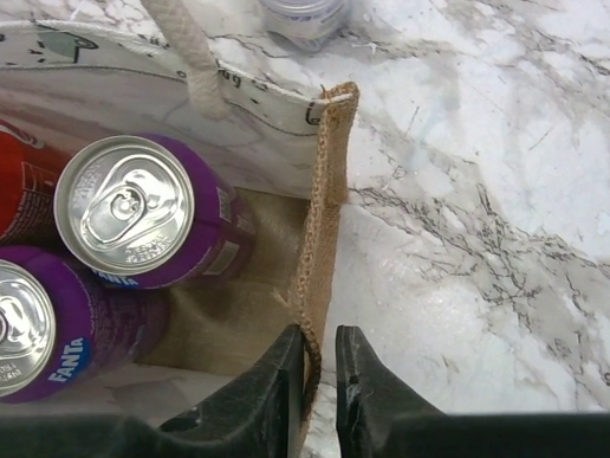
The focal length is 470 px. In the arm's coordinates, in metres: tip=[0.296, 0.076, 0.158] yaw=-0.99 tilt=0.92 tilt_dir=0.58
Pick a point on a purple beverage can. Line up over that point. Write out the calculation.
Purple beverage can: pixel (144, 213)
Where the gripper would land: (326, 314)
Offset right in the picture ≈ -0.068 m
Offset up in the picture ≈ 0.044 m
Picture right, in the arm's axes = (cos(yaw), sin(yaw)) = (cos(-0.99), sin(-0.99)) = (0.549, -0.836)
Picture up, in the arm's axes = (-sin(yaw), cos(yaw)) = (0.836, 0.549)
Move = offset right · picture right + offset up · picture up = -0.068 · (0.549, -0.836) + 0.044 · (0.836, 0.549) = (-0.001, 0.081) m
Target = tip + move = (0.296, 0.076) + (-0.001, 0.081) = (0.295, 0.157) m
Distance to move = √((-0.001)² + 0.081²) = 0.081 m
Lined up to begin with (within 0.02 m)? 0.081 ≥ 0.02, so no
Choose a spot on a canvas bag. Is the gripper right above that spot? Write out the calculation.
Canvas bag: pixel (73, 83)
Where the gripper would land: (326, 314)
Offset right in the picture ≈ -0.096 m
Offset up in the picture ≈ 0.093 m
Picture right, in the arm's axes = (cos(yaw), sin(yaw)) = (cos(-0.99), sin(-0.99)) = (0.549, -0.836)
Picture up, in the arm's axes = (-sin(yaw), cos(yaw)) = (0.836, 0.549)
Move = offset right · picture right + offset up · picture up = -0.096 · (0.549, -0.836) + 0.093 · (0.836, 0.549) = (0.025, 0.131) m
Target = tip + move = (0.296, 0.076) + (0.025, 0.131) = (0.321, 0.207) m
Distance to move = √(0.025² + 0.131²) = 0.133 m
Lined up (within 0.02 m)? 0.133 ≥ 0.02, so no
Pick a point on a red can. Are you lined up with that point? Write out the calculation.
Red can: pixel (11, 172)
Where the gripper would land: (326, 314)
Offset right in the picture ≈ -0.126 m
Offset up in the picture ≈ 0.061 m
Picture right, in the arm's axes = (cos(yaw), sin(yaw)) = (cos(-0.99), sin(-0.99)) = (0.549, -0.836)
Picture up, in the arm's axes = (-sin(yaw), cos(yaw)) = (0.836, 0.549)
Move = offset right · picture right + offset up · picture up = -0.126 · (0.549, -0.836) + 0.061 · (0.836, 0.549) = (-0.018, 0.139) m
Target = tip + move = (0.296, 0.076) + (-0.018, 0.139) = (0.278, 0.215) m
Distance to move = √((-0.018)² + 0.139²) = 0.140 m
Lined up (within 0.02 m)? 0.140 ≥ 0.02, so no
